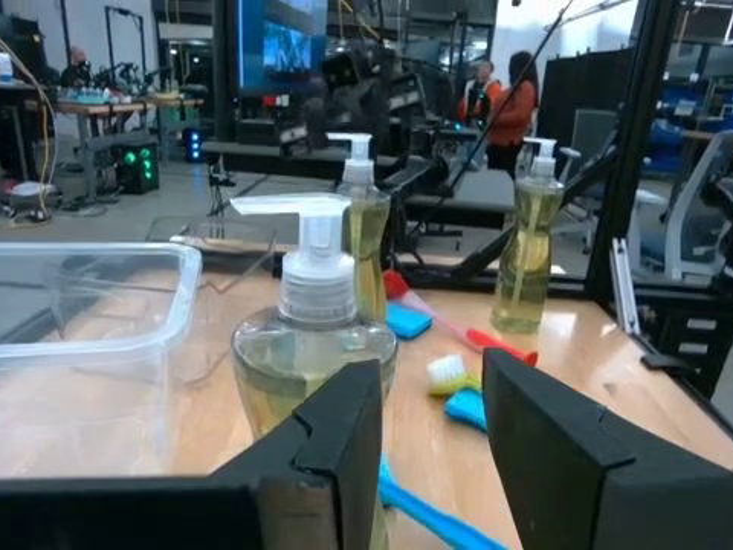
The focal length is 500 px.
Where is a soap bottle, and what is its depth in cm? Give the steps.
Position in the image: (524, 260)
Edge pixels: (515, 331), (545, 139)
Size in the image = √((545 - 515)² + (331 - 139)²) = 194 px
True size ≈ 25.0 cm
Depth = focal length × true size / size in the image = 500 × 25.0 / 194 = 64.4 cm
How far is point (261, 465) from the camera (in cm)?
6.1
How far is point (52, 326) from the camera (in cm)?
40.0
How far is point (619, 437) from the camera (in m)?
0.065
